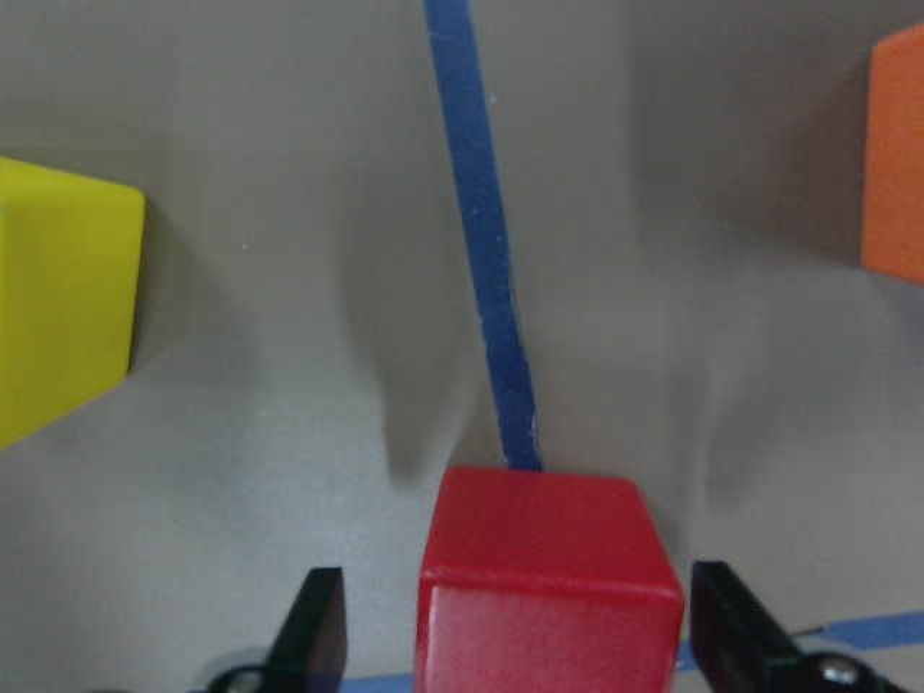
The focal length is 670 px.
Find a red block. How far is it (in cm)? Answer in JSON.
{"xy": [550, 588], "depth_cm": 12.3}
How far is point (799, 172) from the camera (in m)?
0.146
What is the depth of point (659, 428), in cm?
16.4
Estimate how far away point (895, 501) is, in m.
0.164
